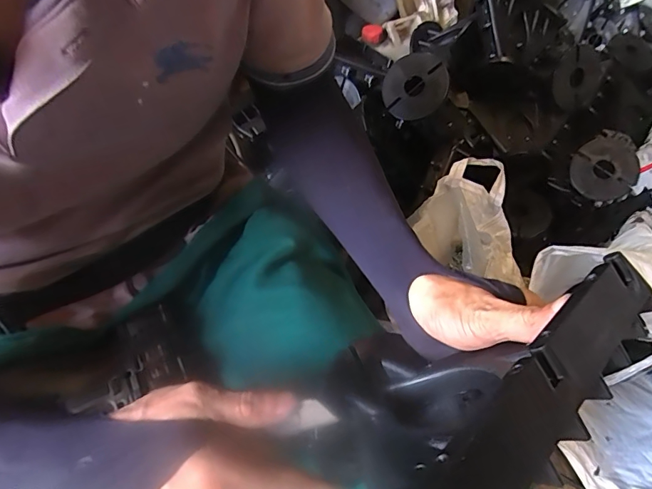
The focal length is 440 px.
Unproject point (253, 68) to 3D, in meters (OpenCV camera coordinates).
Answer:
(-0.058, -0.144, 0.372)

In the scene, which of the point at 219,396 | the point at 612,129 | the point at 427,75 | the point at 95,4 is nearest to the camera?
the point at 95,4

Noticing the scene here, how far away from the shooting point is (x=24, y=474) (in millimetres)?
254

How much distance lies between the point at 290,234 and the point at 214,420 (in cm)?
20.5

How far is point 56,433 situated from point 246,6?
0.939 ft

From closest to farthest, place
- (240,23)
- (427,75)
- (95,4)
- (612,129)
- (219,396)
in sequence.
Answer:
(95,4) → (219,396) → (240,23) → (427,75) → (612,129)

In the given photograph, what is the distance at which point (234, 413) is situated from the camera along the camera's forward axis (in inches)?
10.61

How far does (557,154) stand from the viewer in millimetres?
868

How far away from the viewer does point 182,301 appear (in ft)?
1.39

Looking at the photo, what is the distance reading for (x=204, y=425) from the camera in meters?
0.26

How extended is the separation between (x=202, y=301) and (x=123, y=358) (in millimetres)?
78

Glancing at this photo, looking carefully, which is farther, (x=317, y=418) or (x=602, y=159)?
(x=602, y=159)

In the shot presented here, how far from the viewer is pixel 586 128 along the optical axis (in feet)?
3.12

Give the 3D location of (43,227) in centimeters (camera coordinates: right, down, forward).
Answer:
(-20.9, -1.3, 35.2)

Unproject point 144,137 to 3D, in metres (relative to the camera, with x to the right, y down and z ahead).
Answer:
(-0.133, -0.079, 0.343)

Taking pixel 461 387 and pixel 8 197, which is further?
pixel 8 197

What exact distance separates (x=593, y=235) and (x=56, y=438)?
33.21 inches

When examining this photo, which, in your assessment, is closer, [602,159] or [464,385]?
[464,385]

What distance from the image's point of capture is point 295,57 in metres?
0.35

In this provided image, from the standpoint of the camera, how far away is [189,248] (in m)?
0.45

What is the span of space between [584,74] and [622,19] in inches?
24.88

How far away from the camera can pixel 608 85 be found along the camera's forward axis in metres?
0.97

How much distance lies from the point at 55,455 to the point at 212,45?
261 mm
